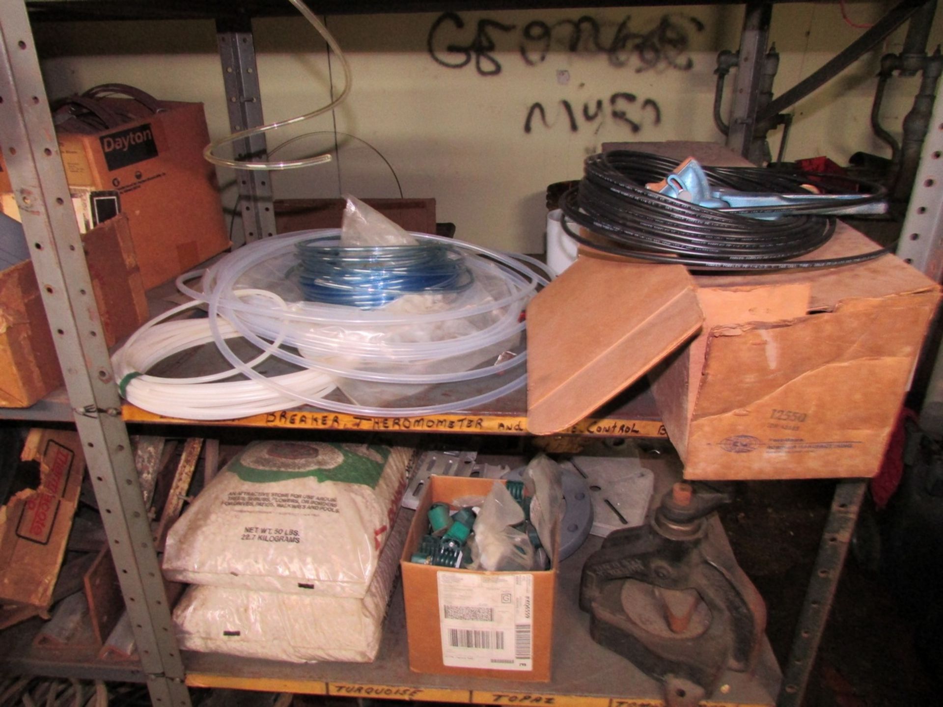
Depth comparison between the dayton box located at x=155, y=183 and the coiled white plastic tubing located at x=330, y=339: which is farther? The dayton box.
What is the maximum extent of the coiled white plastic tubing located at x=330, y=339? Approx. 52.6 centimetres.
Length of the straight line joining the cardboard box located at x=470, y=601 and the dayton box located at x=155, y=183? Approx. 81.4 centimetres.
